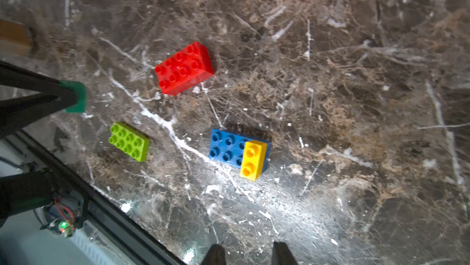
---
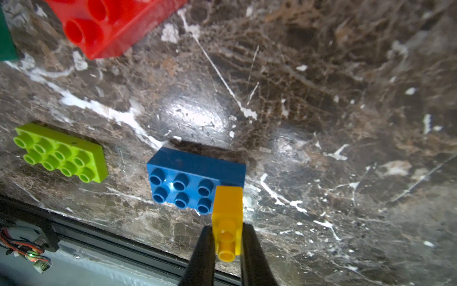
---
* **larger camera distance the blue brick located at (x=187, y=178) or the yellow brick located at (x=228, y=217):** blue brick
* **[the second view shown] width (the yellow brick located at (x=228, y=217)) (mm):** 16
